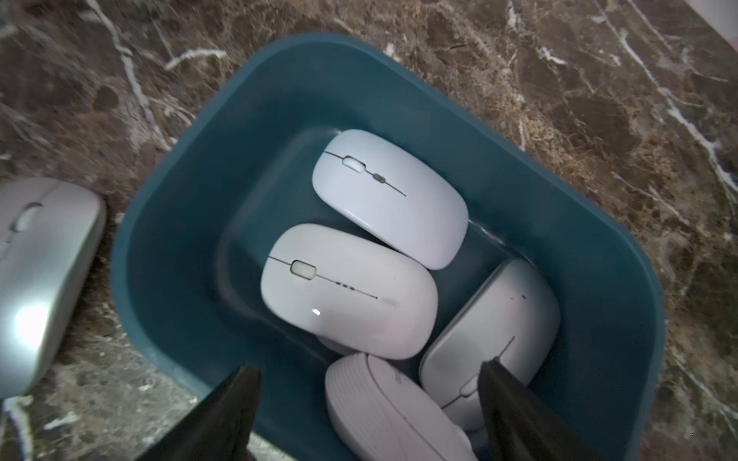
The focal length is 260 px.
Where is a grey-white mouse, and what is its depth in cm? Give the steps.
Location: (496, 326)
Edge pixels: (457, 313), (533, 378)
Apparent size = √((533 − 457)² + (378 − 313)²) = 100 px
Actual size ≈ 5.8 cm
Depth = focal length × actual size / apparent size = 260 × 5.8 / 100 = 15.1 cm
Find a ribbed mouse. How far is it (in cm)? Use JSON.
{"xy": [383, 411], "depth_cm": 11.6}
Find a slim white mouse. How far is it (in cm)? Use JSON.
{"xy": [389, 194], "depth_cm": 16.3}
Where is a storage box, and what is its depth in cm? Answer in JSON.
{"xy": [191, 239], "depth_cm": 13.7}
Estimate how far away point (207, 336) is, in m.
0.13
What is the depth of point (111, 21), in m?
0.18
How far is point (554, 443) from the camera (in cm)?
6.0
